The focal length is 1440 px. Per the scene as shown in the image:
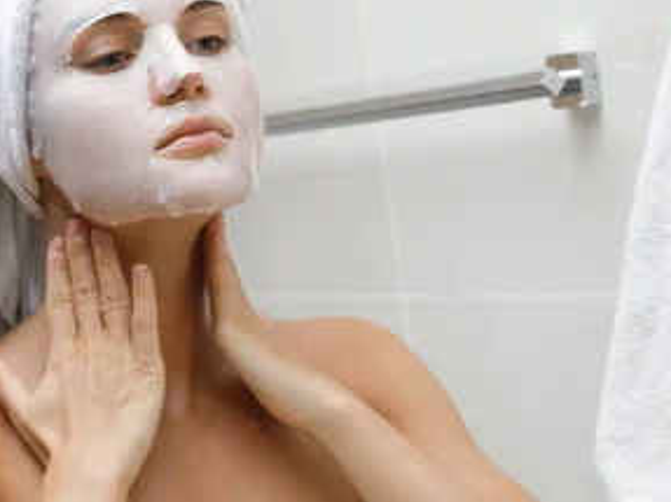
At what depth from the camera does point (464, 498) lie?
2.87 ft

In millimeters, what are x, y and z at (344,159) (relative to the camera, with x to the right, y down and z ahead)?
(8, -76, 1198)

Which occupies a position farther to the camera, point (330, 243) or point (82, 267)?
point (330, 243)

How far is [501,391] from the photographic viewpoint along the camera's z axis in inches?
43.4

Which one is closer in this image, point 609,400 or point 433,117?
point 609,400

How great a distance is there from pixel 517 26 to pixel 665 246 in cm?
29

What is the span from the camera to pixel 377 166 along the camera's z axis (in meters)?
1.18

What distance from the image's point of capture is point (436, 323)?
3.79ft

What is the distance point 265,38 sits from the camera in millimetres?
1218

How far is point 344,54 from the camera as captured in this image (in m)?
1.19

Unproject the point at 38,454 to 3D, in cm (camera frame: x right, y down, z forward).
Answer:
(-17, 12, 86)

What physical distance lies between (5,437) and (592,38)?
0.48 meters

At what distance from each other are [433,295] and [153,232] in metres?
0.32

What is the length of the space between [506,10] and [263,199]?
245 millimetres

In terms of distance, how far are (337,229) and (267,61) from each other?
0.50ft

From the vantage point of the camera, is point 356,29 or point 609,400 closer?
point 609,400

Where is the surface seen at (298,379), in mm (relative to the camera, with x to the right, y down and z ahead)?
(-23, 81, 911)

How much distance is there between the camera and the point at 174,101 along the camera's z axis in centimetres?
82

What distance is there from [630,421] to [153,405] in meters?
0.29

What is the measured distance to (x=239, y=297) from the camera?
0.94 m

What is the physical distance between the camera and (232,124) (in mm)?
843
